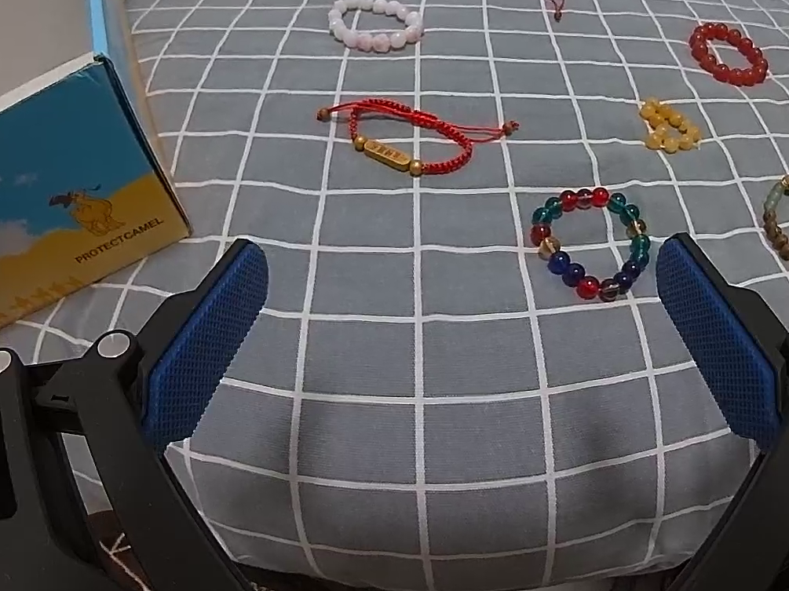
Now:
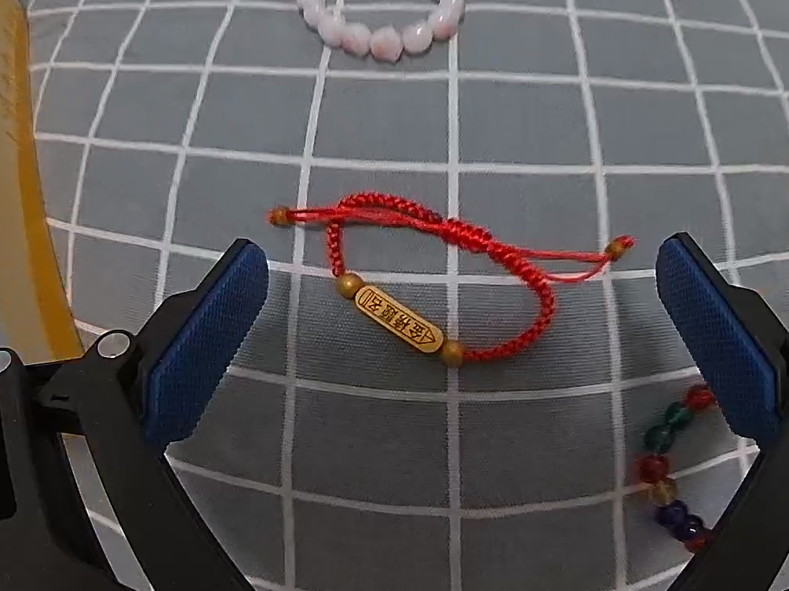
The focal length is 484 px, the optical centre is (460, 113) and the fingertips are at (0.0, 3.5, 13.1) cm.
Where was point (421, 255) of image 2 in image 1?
[399, 130]
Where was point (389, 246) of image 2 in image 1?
[382, 127]
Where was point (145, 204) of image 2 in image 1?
[238, 116]
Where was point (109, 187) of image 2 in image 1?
[212, 110]
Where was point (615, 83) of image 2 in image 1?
[509, 60]
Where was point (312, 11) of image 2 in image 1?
[338, 30]
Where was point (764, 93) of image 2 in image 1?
[612, 64]
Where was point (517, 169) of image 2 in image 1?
[451, 94]
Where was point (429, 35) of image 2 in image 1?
[404, 39]
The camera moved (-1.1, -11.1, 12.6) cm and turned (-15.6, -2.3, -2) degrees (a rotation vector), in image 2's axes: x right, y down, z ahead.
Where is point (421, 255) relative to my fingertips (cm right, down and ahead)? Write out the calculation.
Match in image 1: (399, 130)
Lens distortion: small
Corrected for the turn = (399, 130) rotated by (15.6, 2.3, 2) degrees = (419, -6)
Disparity in y = -6 − 255 = -261 px
Pixels from centre = -6 − 113 = -119 px
Depth = (focal length × move down − pixels from centre × move ahead) / disparity = (484 × (-11.1) − (-119) × 12.6) / (-261) = (-5372.4 − (-1499.4)) / (-261) = -3873 / (-261) = 14.8 cm
Right of the camera ≈ -1.2 cm
Down from the camera ≈ 4.5 cm
Offset = (right, down, depth) − fingertips = (-1.2, 4.5, 14.8) − (0.0, 3.5, 13.1) = (-1.2, 1.0, 1.7) cm
Between the fingers? maybe
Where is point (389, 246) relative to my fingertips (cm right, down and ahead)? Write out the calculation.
Match in image 1: (382, 127)
Lens distortion: small
Corrected for the turn = (382, 127) rotated by (15.6, 2.3, 2) degrees = (402, -9)
Disparity in y = -9 − 246 = -255 px
Pixels from centre = -9 − 113 = -122 px
Depth = (focal length × move down − pixels from centre × move ahead) / disparity = (484 × (-11.1) − (-122) × 12.6) / (-255) = (-5372.4 − (-1537.2)) / (-255) = -3835.2 / (-255) = 15.0 cm
Right of the camera ≈ -2.3 cm
Down from the camera ≈ 4.3 cm
Offset = (right, down, depth) − fingertips = (-2.3, 4.3, 15.0) − (0.0, 3.5, 13.1) = (-2.3, 0.8, 1.9) cm
Between the fingers? no
